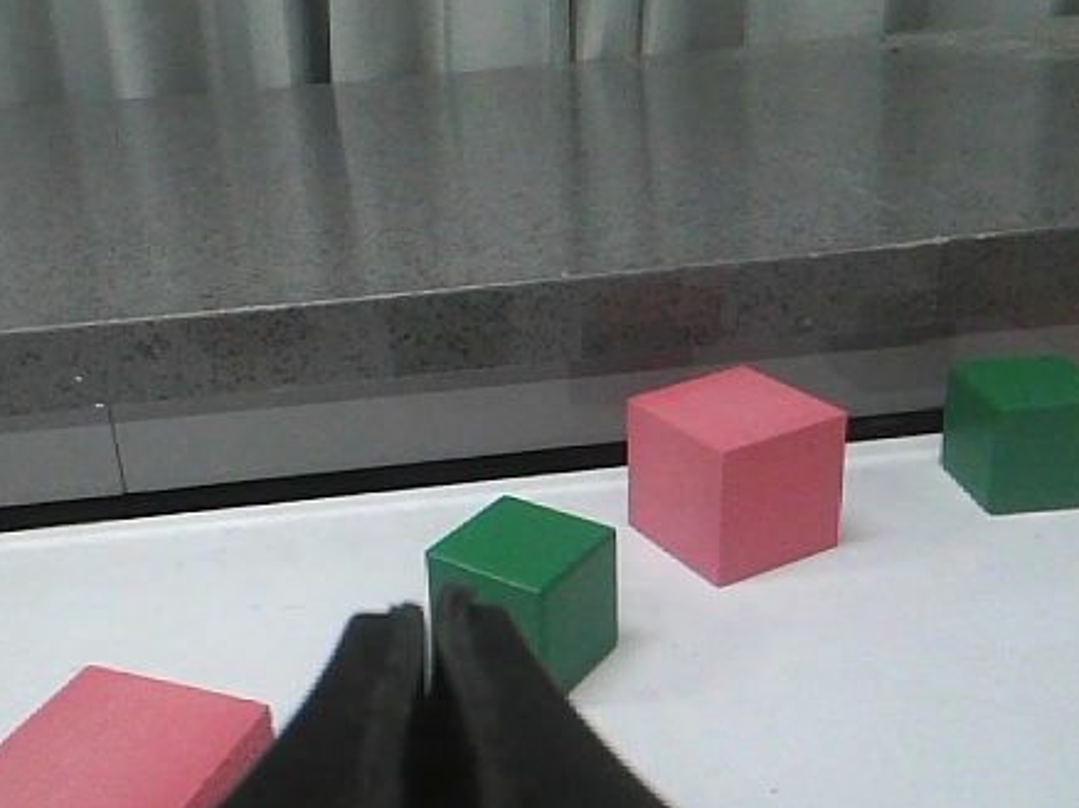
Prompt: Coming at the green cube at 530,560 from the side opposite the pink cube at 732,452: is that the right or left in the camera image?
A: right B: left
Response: B: left

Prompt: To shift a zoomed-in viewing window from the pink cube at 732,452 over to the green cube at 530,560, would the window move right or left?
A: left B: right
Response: A: left

